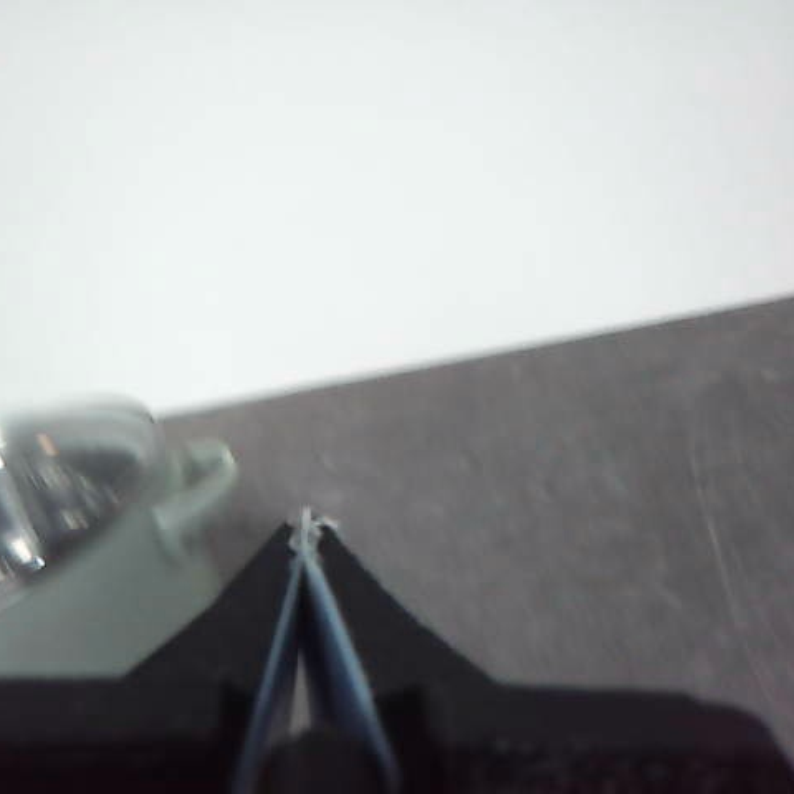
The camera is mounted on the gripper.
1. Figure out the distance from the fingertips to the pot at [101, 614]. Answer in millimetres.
220 millimetres.
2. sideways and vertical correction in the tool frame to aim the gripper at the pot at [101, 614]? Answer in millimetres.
Left: 90 millimetres, then down: 133 millimetres.
